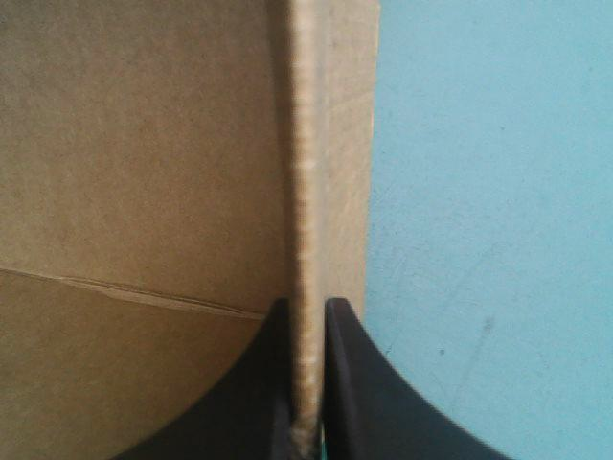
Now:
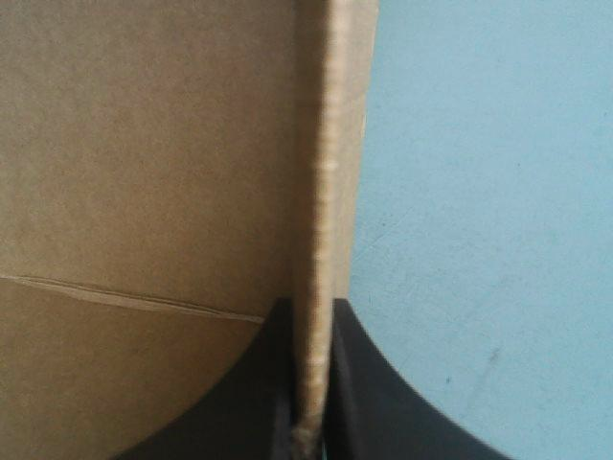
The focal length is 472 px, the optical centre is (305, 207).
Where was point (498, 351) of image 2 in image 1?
[492, 319]
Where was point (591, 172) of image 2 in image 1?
[579, 130]
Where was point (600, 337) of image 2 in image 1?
[597, 299]
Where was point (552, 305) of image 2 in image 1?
[545, 269]
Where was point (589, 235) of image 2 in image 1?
[580, 195]
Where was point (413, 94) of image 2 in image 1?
[390, 66]
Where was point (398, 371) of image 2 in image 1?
[391, 346]
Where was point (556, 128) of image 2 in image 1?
[540, 89]
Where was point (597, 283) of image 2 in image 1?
[591, 243]
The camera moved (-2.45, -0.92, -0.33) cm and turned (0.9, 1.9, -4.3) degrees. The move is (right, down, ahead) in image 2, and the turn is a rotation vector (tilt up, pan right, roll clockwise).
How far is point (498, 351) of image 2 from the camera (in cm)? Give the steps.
Same point in image 1: (492, 319)
Lens distortion: small
With the camera's turn undone = (492, 319) rotated by (-0.9, -1.9, 4.3) degrees = (466, 338)
Shift in x = 466 − 498 = -32 px
Pixels from centre = 466 − 305 = 161 px
Depth = (focal length × move right − pixels from centre × move ahead) ÷ shift = (472 × (-2.45) − 161 × (-0.33)) ÷ (-32) = (-1156.4 − (-53.13)) ÷ (-32) = -1103.27 ÷ (-32) = 34.5 cm
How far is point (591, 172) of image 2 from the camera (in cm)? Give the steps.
Same point in image 1: (579, 130)
Lens distortion: small
With the camera's turn undone = (579, 130) rotated by (-0.9, -1.9, 4.3) degrees = (563, 159)
Shift in x = 563 − 591 = -28 px
Pixels from centre = 563 − 305 = 258 px
Depth = (focal length × move right − pixels from centre × move ahead) ÷ shift = (472 × (-2.45) − 258 × (-0.33)) ÷ (-28) = (-1156.4 − (-85.14)) ÷ (-28) = -1071.26 ÷ (-28) = 38.3 cm
